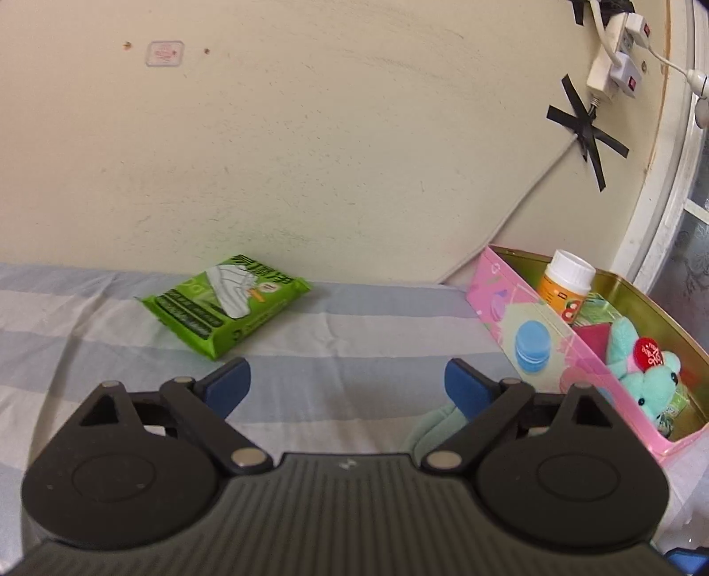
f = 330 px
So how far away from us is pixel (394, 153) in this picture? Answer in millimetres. 310 mm
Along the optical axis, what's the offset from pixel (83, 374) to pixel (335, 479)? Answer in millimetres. -117 mm
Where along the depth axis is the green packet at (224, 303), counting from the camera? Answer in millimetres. 247 mm
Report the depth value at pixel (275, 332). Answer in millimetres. 264 mm
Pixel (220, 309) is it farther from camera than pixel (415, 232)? no
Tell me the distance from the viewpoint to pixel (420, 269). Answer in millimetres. 397 mm
